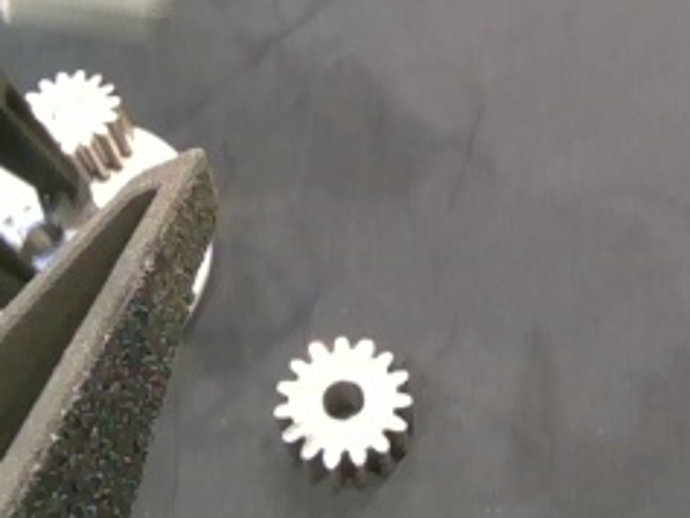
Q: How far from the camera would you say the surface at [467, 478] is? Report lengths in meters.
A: 0.369m.
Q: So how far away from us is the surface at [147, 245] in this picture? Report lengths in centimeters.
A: 11.0cm.
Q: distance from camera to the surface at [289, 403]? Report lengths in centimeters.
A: 36.0cm.
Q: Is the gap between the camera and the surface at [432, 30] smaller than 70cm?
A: Yep.
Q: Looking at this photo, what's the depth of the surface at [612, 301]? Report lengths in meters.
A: 0.397m.
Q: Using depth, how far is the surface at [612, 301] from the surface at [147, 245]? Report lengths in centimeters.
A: 31.9cm.
